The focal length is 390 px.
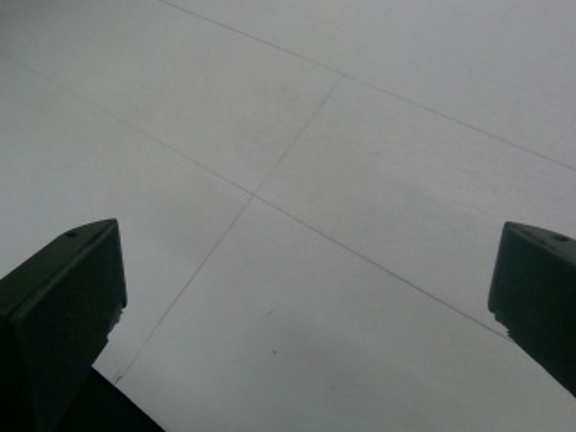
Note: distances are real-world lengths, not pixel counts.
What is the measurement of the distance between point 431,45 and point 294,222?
5.46 inches

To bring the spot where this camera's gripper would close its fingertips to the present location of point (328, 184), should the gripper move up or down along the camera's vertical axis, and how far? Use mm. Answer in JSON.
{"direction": "up", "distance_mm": 23}

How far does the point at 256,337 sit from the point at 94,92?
0.597 feet

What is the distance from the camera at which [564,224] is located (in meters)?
0.187

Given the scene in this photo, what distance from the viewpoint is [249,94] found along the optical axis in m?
0.230

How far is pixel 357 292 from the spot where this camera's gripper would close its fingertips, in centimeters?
7.8

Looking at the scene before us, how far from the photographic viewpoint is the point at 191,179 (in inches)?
8.24

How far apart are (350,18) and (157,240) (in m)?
0.182

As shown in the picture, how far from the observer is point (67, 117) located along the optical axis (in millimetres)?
232

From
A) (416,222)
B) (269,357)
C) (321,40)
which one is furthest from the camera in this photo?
(321,40)

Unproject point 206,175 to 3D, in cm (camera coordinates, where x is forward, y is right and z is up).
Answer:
(21.0, -4.4, 2.2)

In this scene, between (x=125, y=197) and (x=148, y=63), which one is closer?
(x=125, y=197)

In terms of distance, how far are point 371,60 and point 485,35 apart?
69 millimetres

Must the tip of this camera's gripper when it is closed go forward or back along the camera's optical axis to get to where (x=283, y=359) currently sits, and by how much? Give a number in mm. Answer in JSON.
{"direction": "forward", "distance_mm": 58}

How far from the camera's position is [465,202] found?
19.4 cm

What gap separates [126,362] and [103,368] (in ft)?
0.036

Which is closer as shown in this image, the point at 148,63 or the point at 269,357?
the point at 269,357

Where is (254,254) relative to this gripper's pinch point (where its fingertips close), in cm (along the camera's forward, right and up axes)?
(7.8, -2.0, -1.2)

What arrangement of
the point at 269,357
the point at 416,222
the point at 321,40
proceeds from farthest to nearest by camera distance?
the point at 321,40
the point at 416,222
the point at 269,357

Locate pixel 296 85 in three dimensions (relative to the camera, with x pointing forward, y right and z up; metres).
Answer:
(0.230, 0.005, 0.077)

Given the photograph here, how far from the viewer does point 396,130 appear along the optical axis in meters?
0.214

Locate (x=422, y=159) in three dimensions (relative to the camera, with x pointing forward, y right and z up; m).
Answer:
(0.206, 0.069, 0.029)

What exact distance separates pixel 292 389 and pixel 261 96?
15.8 cm

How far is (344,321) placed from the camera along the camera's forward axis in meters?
0.175

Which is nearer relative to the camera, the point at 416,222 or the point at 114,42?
the point at 416,222

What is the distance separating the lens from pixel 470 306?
0.573ft

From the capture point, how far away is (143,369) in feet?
0.562
